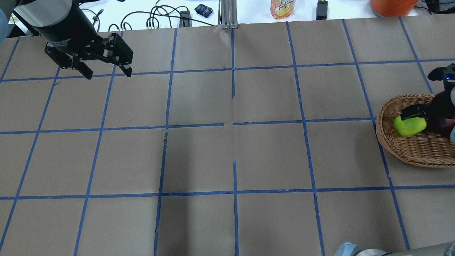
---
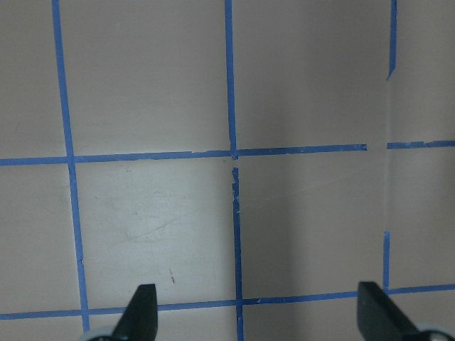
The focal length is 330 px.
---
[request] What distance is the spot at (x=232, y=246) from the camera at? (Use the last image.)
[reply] ~523 millimeters
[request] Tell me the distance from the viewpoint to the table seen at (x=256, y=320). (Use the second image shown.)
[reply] ~550 millimeters
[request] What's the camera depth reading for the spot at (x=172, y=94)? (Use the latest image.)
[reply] ~475 millimeters
